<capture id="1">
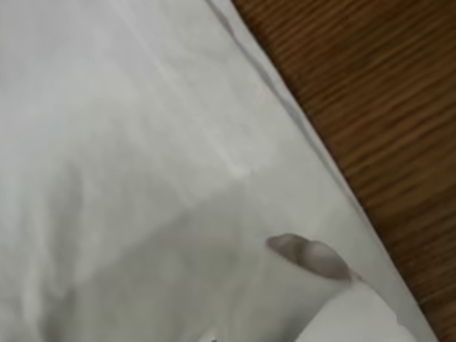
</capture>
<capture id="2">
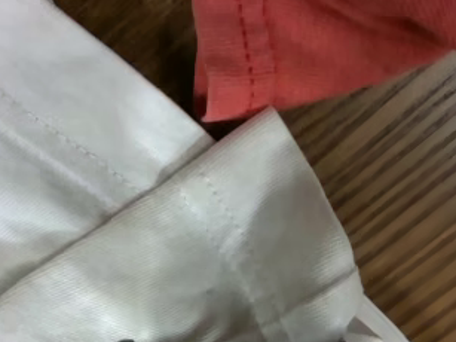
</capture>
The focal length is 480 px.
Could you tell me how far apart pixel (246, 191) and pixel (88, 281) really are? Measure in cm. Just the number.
4.4

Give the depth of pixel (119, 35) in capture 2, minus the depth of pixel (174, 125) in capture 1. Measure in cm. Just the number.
-5.3

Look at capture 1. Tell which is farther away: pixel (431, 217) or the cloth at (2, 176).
cloth at (2, 176)

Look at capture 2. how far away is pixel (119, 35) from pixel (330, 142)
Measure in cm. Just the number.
5.3

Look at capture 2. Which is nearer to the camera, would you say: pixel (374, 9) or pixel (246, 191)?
pixel (374, 9)

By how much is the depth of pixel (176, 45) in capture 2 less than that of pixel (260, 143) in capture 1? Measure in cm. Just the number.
4.5

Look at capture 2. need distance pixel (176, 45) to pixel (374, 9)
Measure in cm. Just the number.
4.2

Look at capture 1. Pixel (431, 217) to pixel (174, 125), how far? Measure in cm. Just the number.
8.3

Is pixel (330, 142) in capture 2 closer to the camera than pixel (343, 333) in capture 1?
Yes.

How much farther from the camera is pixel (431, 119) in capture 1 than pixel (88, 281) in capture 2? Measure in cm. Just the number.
2.3

